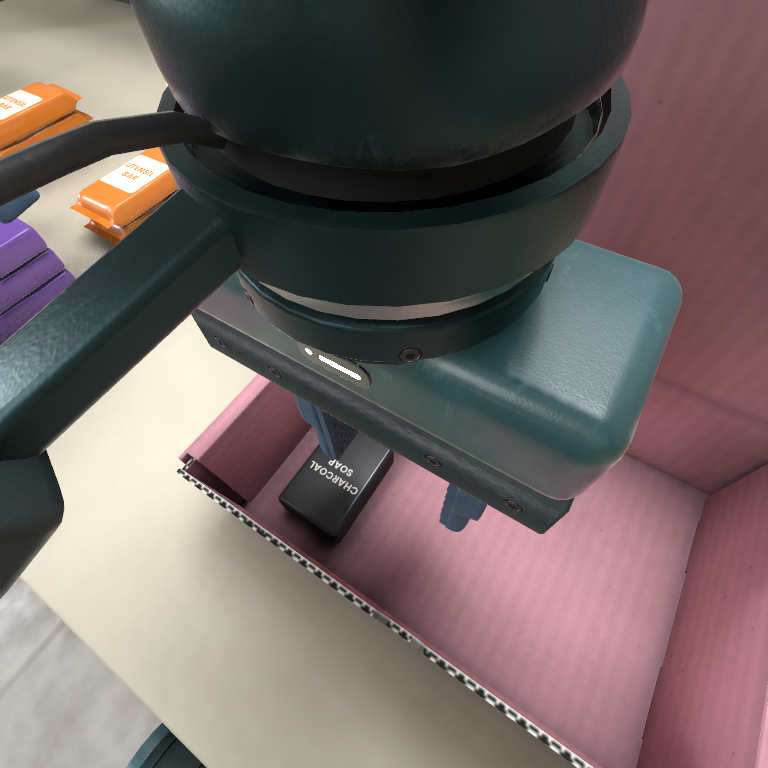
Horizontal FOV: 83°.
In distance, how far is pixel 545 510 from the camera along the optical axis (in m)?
0.091

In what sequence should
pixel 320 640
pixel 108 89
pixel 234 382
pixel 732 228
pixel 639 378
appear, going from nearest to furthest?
pixel 639 378, pixel 732 228, pixel 320 640, pixel 234 382, pixel 108 89

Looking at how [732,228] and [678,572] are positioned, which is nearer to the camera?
[732,228]

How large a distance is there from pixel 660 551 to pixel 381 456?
0.540 ft

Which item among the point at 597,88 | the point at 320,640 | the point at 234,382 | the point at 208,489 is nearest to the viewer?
the point at 597,88

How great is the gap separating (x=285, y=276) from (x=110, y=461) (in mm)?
293

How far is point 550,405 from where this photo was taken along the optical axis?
0.069 meters

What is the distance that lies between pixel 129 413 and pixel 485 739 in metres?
0.290

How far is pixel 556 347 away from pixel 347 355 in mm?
36

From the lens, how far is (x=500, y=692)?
209 millimetres

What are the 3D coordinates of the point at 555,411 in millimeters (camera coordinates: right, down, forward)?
(27, 4, 69)

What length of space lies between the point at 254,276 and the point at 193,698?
9.60 inches

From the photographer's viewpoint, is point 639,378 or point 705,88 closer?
point 639,378

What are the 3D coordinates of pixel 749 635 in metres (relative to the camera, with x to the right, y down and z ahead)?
(0.142, 0.098, 0.167)

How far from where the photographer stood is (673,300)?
81mm

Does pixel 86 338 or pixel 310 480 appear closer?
pixel 86 338

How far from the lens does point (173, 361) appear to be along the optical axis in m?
0.329

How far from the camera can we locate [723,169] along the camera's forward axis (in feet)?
0.466

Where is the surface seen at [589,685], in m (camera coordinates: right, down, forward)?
(0.100, 0.146, 0.209)

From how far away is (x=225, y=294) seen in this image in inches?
3.84

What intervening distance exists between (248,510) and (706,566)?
25.0 cm

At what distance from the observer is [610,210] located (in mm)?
171

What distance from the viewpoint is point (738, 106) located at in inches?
5.09
